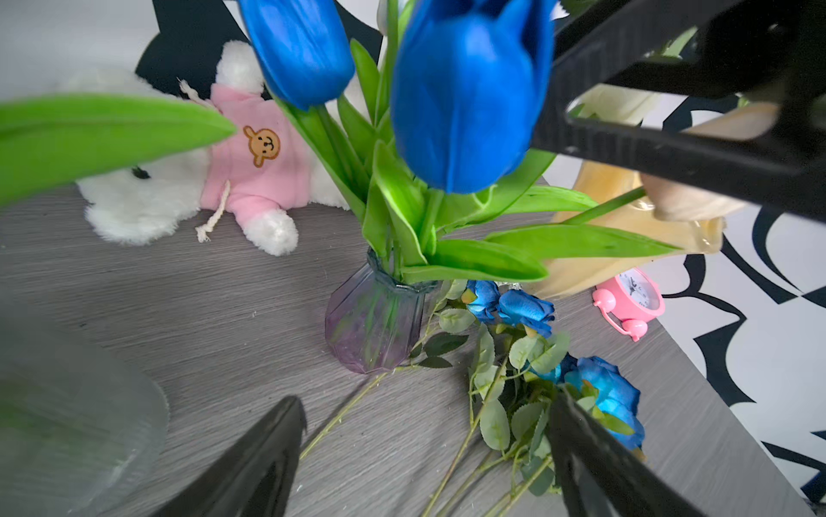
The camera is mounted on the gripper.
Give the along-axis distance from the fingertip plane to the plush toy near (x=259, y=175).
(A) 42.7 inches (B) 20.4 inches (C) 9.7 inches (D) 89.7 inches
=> C
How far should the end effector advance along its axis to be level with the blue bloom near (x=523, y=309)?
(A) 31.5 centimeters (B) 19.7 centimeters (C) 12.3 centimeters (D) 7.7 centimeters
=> B
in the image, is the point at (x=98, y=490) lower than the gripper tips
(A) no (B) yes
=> B
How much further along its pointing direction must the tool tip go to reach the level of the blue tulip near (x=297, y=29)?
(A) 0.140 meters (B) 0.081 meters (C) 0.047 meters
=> C
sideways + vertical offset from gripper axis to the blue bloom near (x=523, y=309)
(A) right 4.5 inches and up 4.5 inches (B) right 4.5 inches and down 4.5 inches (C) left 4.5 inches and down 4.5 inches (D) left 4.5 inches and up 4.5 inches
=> B
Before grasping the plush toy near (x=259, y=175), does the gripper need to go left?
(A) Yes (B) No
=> A
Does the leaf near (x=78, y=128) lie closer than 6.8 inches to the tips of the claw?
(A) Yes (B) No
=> A
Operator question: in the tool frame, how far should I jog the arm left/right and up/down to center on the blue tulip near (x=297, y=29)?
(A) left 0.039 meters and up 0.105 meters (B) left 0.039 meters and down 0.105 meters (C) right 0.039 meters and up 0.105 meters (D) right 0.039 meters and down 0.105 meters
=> A
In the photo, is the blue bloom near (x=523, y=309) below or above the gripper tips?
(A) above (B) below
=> A
